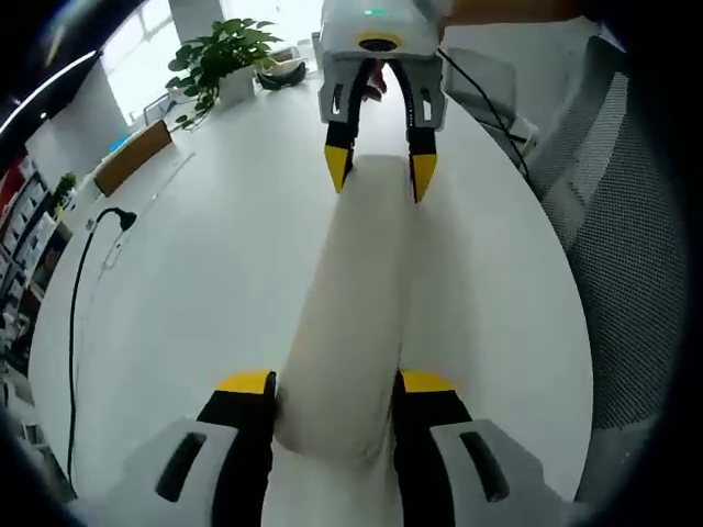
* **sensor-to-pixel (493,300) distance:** 14.1 cm.
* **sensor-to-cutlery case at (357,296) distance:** 11.4 cm.
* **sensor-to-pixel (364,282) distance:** 11.8 cm.
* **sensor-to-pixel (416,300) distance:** 15.0 cm.
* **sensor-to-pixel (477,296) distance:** 14.4 cm.
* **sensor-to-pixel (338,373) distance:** 9.5 cm.
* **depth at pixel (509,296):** 14.0 cm.
